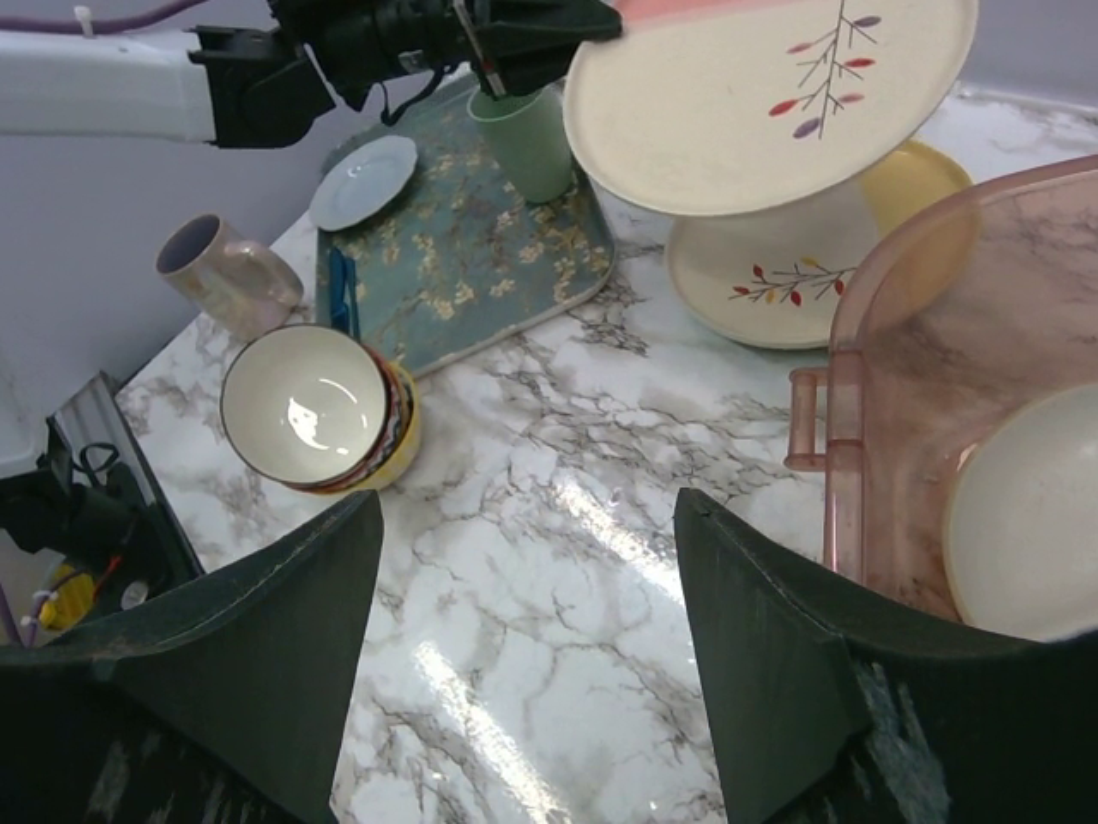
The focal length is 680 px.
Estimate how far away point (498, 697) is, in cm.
42.6
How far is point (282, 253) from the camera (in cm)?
81.9
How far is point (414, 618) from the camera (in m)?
0.480
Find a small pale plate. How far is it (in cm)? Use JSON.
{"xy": [364, 181], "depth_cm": 79.5}
